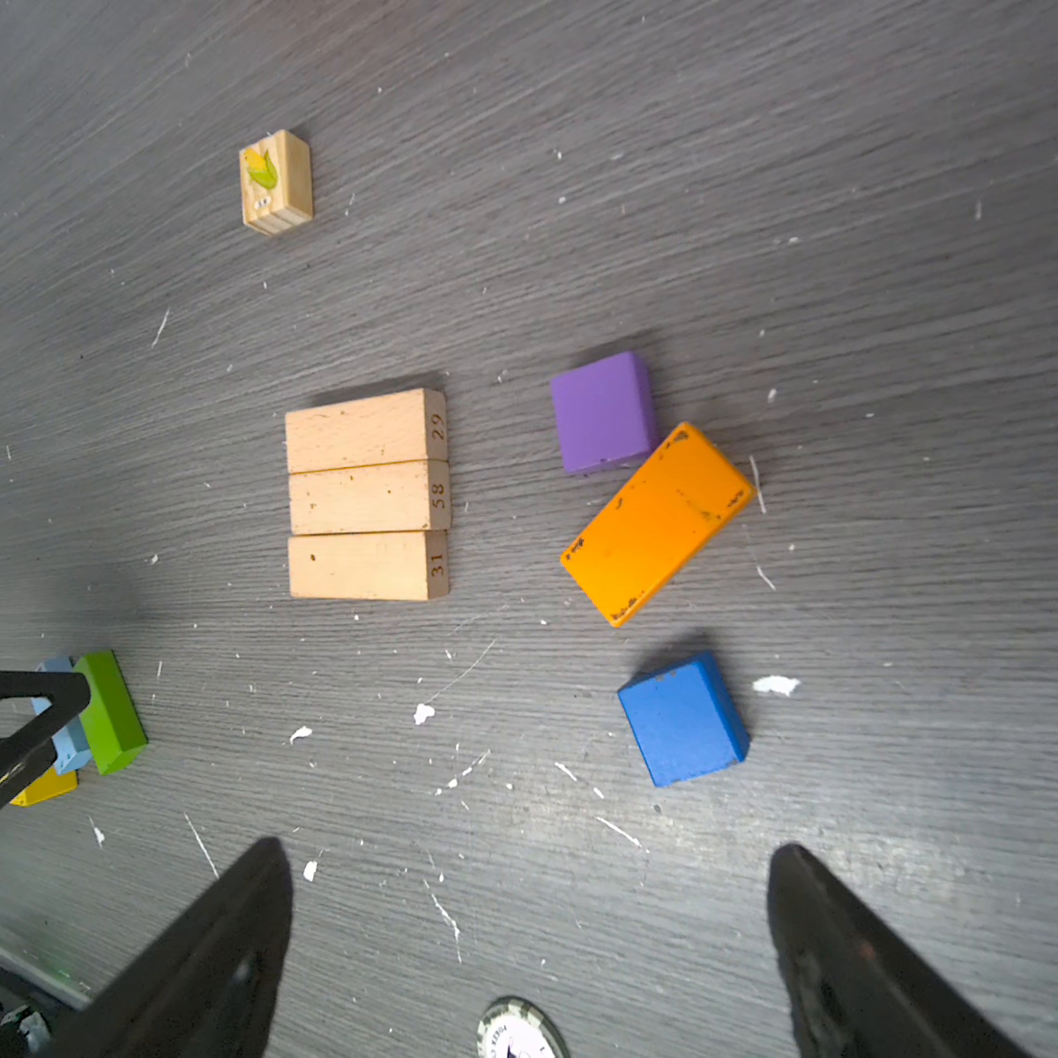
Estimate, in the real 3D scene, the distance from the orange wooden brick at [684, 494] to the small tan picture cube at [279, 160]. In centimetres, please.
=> 21.7 centimeters
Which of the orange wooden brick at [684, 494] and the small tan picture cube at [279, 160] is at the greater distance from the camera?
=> The small tan picture cube
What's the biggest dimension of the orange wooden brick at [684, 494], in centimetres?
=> 5.8 centimeters
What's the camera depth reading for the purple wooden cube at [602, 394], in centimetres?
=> 18.7 centimeters
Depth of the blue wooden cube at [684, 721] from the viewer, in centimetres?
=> 17.8 centimeters
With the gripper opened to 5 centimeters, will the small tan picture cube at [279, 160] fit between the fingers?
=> Yes
